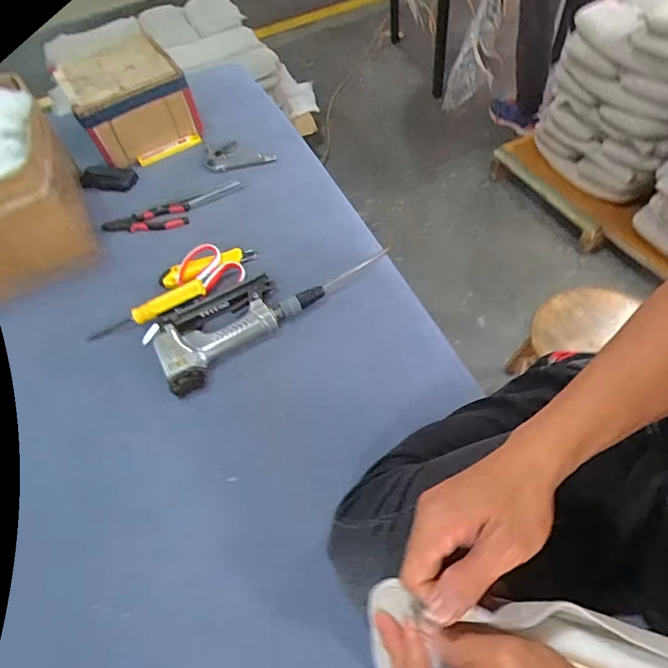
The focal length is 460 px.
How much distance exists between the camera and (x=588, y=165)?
5.205ft

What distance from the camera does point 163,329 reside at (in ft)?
2.19

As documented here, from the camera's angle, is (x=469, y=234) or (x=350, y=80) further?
(x=350, y=80)

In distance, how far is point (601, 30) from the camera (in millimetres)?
1330

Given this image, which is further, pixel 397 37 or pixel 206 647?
pixel 397 37

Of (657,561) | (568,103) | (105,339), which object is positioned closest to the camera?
(657,561)

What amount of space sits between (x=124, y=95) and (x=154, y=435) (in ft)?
2.22

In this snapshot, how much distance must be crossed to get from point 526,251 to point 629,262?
329mm

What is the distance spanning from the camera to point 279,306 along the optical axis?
2.249 ft

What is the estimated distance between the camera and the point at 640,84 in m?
1.33

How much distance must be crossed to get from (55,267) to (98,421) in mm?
322

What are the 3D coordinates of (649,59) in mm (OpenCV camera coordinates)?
(890, -775, 1298)

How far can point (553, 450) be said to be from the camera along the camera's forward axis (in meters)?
0.30

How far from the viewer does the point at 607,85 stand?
4.432 feet

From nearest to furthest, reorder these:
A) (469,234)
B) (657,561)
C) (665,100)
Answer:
(657,561) → (665,100) → (469,234)

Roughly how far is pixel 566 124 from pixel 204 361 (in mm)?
1505

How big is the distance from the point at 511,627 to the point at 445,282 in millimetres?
1432

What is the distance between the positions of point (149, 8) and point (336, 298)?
2248mm

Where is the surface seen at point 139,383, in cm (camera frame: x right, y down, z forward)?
(-27.1, 6.9, 64.1)

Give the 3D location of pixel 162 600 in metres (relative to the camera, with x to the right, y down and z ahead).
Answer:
(-0.183, 0.285, 0.490)

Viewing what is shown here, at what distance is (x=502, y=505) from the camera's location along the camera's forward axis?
28.5 cm

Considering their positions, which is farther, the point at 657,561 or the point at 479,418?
the point at 479,418

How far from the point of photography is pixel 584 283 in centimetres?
157.6
